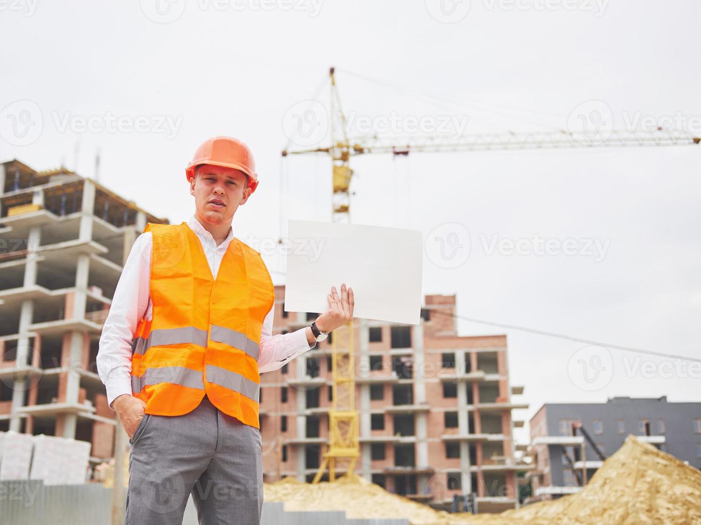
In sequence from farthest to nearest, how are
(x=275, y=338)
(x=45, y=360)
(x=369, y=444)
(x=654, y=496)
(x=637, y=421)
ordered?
(x=637, y=421), (x=369, y=444), (x=45, y=360), (x=654, y=496), (x=275, y=338)

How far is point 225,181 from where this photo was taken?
8.81 feet

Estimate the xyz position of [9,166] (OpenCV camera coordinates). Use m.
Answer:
(-22.94, -6.47, 49.83)

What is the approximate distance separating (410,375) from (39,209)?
2816 cm

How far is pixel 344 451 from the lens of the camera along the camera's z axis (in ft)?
162

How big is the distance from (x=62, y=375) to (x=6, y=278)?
31.4 ft

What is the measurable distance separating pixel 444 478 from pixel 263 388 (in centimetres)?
1486

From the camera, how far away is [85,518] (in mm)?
11671

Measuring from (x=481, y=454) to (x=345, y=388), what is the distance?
10776mm

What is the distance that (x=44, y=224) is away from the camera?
1852 inches

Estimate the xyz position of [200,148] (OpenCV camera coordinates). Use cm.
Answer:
(-54, -41, 269)

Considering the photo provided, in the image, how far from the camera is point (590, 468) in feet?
228

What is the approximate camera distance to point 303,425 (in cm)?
5556

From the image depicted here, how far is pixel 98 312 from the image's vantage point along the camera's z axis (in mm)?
45761

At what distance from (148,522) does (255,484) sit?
36cm

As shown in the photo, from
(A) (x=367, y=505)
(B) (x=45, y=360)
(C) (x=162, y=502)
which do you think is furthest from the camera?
(B) (x=45, y=360)

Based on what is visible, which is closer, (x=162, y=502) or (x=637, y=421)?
(x=162, y=502)

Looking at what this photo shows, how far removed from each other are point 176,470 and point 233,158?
1.09 meters

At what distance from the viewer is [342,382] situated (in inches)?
2064

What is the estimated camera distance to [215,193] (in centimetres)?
267

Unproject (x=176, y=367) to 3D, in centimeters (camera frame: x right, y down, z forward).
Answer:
(-56, 34, 238)

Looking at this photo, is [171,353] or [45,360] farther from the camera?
[45,360]

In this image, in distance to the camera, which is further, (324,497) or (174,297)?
(324,497)
